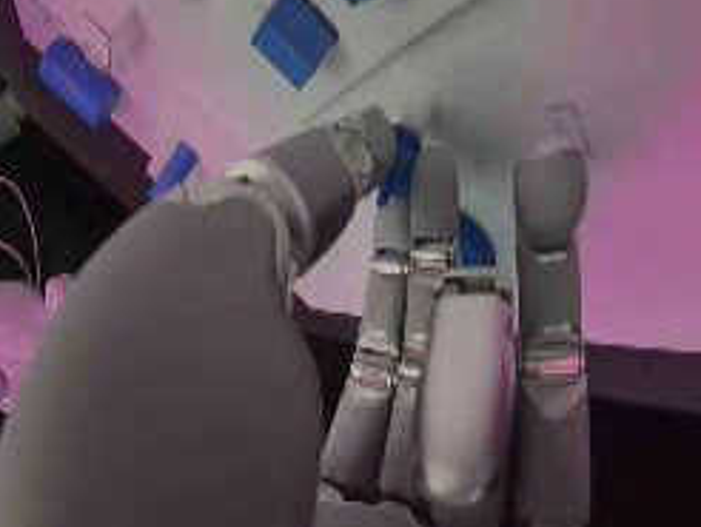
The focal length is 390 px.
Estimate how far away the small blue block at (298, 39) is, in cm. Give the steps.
Real size ≈ 2.1 cm
Edge pixels: (268, 9), (320, 61)
Apparent size = √((320 - 268)² + (61 - 9)²) = 74 px
Distance = focal length × real size / apparent size = 390 × 2.1 / 74 = 11.1 cm
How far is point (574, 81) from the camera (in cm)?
8.7
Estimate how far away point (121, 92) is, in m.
0.27
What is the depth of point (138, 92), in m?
0.25
